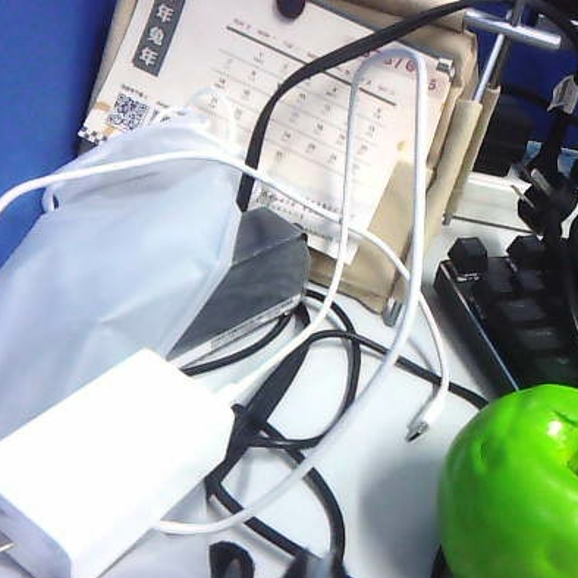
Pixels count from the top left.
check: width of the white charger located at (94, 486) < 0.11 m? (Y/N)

Y

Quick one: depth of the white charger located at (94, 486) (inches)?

Approx. 7.7 in

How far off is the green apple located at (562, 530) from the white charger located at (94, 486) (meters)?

Approx. 0.136 m

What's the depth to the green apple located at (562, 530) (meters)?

Approx. 0.193 m

